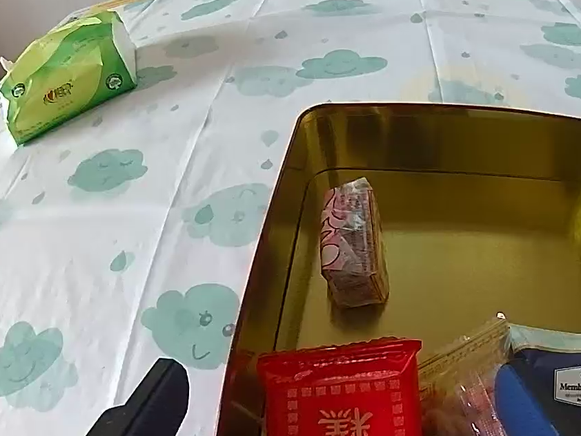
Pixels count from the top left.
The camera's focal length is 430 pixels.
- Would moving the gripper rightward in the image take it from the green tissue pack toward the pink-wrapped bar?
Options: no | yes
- yes
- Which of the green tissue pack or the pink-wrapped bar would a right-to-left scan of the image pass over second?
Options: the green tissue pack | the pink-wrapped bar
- the green tissue pack
